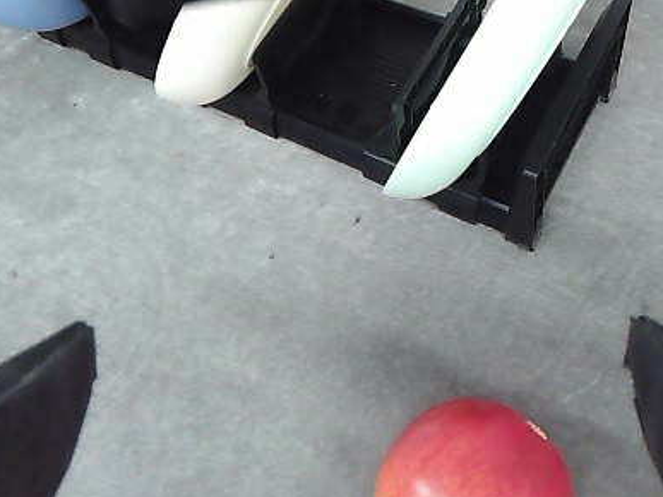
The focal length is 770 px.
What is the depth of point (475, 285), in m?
0.412
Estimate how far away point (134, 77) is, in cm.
52.2
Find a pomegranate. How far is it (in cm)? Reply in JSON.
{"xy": [473, 491], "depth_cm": 29.5}
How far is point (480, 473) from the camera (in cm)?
29.8
